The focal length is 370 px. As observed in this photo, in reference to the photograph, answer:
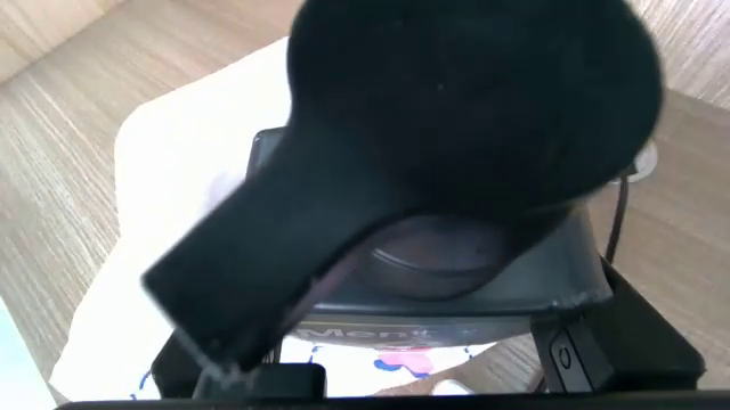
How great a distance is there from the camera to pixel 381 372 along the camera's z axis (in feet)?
0.614

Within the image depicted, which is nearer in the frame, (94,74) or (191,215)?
(191,215)

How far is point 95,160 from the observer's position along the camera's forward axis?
0.362 m

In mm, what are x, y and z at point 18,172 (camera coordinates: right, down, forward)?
(-346, -32, 368)

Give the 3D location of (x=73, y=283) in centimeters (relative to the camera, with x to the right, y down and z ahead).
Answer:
(-23.2, 6.3, 29.4)

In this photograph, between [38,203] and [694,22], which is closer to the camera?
[694,22]

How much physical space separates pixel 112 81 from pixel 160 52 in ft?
0.205

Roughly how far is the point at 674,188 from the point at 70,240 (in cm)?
48.2

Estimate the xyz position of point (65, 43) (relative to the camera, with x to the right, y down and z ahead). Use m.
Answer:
(-0.383, -0.206, 0.472)

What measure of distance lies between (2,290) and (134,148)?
0.189 meters

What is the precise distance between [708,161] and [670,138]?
3.0cm

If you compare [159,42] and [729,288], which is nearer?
[729,288]

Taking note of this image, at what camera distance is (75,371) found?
0.184 m

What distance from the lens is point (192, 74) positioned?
408 mm

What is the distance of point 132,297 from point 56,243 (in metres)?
0.174

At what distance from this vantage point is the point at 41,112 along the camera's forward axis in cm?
41.0

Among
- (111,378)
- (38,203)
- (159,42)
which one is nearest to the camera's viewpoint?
(111,378)

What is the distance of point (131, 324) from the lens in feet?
0.666

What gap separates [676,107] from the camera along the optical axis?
0.970 ft

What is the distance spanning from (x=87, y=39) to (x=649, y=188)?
0.635 m

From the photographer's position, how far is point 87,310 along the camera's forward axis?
20.1cm

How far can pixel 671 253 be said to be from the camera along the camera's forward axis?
0.806 ft

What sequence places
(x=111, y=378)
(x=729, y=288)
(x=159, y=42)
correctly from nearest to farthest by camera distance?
(x=111, y=378), (x=729, y=288), (x=159, y=42)
